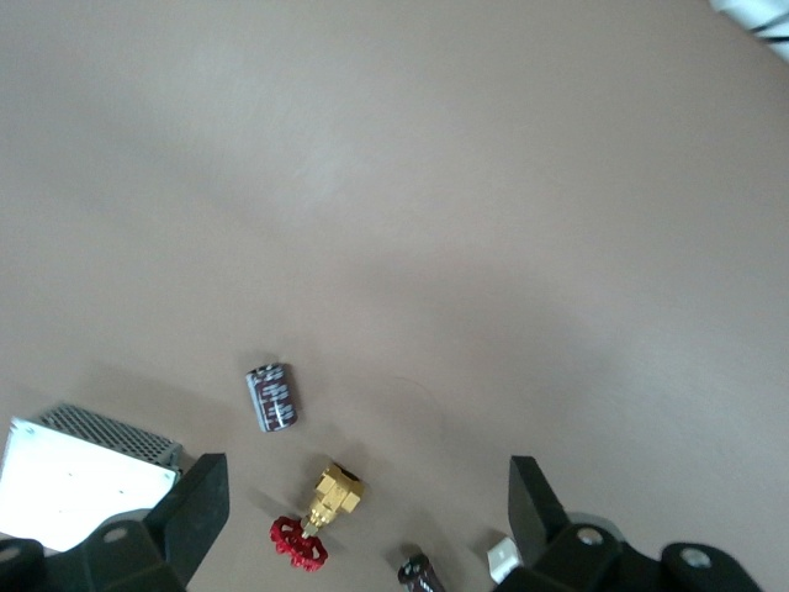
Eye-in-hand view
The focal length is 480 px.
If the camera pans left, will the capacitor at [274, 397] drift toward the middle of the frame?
yes
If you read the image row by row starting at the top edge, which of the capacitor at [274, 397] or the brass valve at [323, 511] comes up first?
the capacitor
